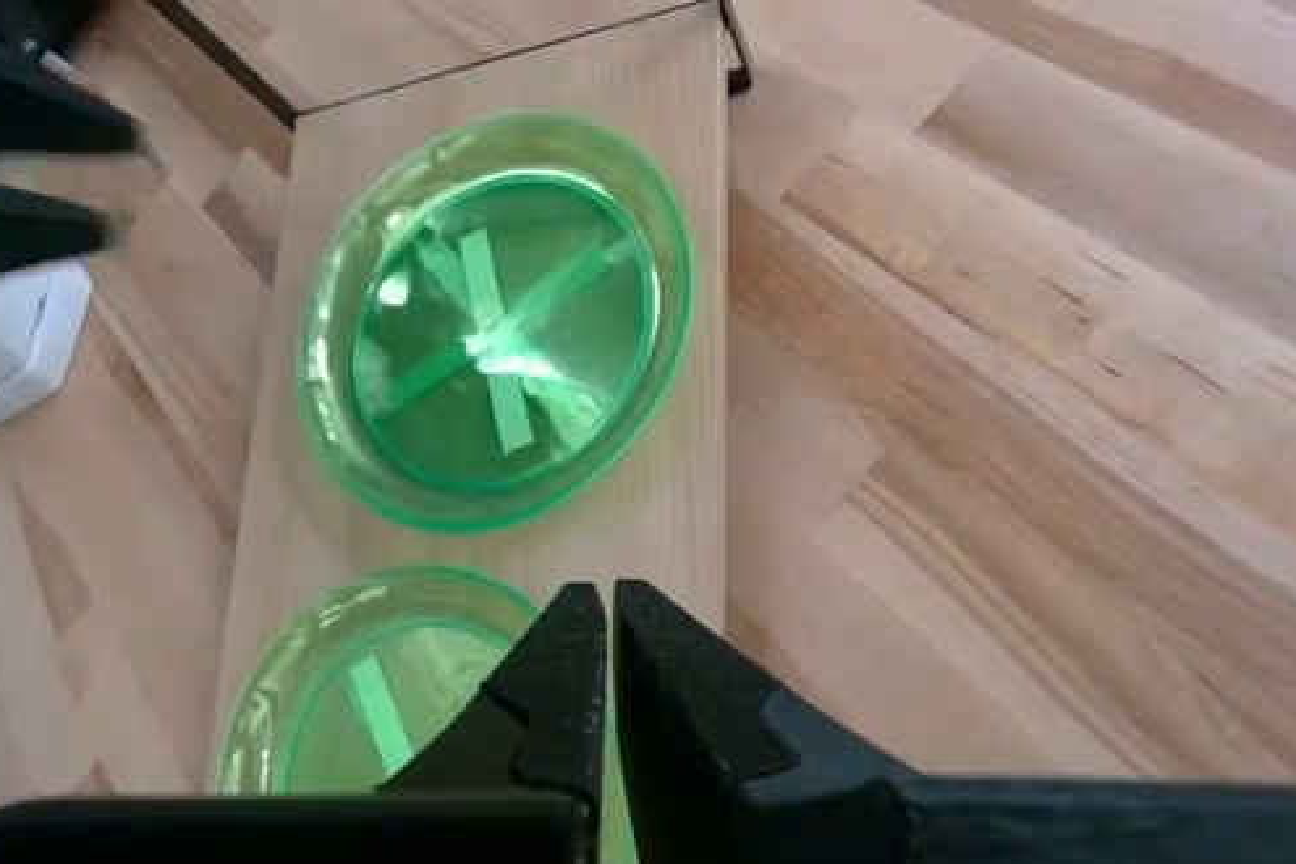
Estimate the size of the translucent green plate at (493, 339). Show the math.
True size ≈ 15.9 cm
Edge pixels: (397, 519), (593, 126)
Size in the image = √((593 − 397)² + (519 − 126)²) = 439 px
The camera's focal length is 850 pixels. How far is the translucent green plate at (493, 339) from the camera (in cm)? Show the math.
Distance = focal length × true size / size in the image = 850 × 15.9 / 439 = 30.8 cm
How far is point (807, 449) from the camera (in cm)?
30.1
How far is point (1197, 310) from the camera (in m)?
0.259
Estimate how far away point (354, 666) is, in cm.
30.6
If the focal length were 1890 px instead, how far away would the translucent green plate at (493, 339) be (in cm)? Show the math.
Distance = focal length × true size / size in the image = 1890 × 15.9 / 439 = 68.5 cm
